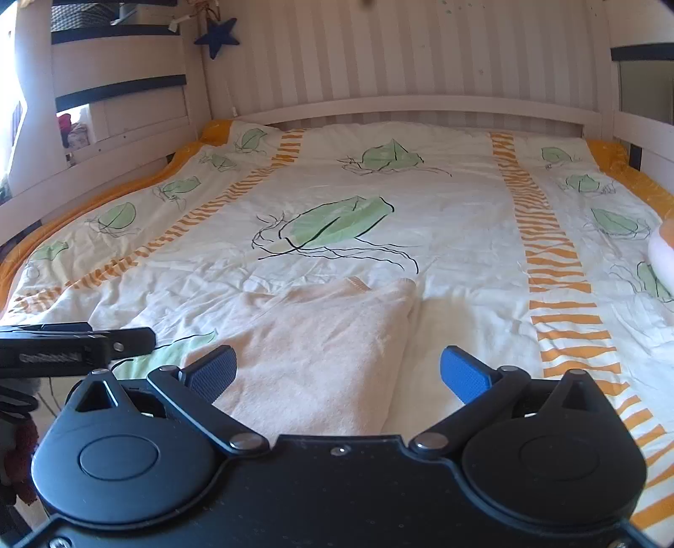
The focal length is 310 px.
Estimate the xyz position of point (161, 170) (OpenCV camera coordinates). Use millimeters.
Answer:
(-743, -441, 1100)

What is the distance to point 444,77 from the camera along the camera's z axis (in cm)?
101.0

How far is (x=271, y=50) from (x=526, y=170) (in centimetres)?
115.0

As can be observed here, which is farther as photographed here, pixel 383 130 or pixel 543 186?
pixel 383 130

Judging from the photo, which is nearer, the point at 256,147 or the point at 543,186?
the point at 543,186

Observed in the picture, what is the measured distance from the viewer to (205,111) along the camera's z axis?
50.59 inches

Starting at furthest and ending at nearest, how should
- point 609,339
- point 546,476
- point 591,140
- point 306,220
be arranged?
1. point 591,140
2. point 306,220
3. point 609,339
4. point 546,476

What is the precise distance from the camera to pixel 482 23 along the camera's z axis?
833 mm

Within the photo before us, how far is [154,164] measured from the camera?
1.056 metres

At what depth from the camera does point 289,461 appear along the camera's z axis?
0.049 meters

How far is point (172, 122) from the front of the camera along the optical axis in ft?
3.675

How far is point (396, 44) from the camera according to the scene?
0.986 metres

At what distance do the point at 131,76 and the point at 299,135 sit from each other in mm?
764

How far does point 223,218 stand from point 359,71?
0.856 meters

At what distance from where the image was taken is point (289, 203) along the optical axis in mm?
763

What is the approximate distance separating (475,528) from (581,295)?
1.323 feet

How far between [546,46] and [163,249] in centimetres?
148.8

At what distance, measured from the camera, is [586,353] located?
241mm

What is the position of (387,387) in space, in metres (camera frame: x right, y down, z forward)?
(0.036, 0.088, 0.240)

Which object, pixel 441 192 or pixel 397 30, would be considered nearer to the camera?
pixel 441 192

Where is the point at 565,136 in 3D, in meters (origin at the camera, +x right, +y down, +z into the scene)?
(0.902, -0.566, 0.940)

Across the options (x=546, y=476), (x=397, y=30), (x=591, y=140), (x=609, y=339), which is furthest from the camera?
(x=397, y=30)

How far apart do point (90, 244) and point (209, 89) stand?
1078 mm
